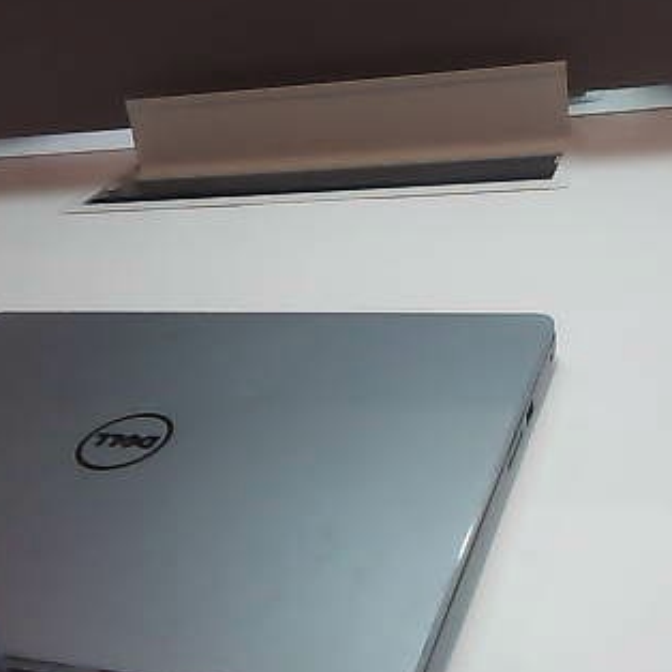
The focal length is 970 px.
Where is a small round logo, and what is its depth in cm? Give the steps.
Position in the image: (125, 441)
Endpoints: (76, 457), (171, 425)
Span in pixels = sqrt((171 - 76)**2 + (457 - 425)**2) = 100 px
Physical span ~ 4.0 cm
Distance from the camera = focal length * physical span / span in pixels = 970 * 4.0 / 100 = 38.8 cm
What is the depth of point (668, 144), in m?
0.678
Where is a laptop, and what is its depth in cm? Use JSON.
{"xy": [225, 518], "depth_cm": 35.1}
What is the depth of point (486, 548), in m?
0.341
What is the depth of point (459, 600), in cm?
31.2
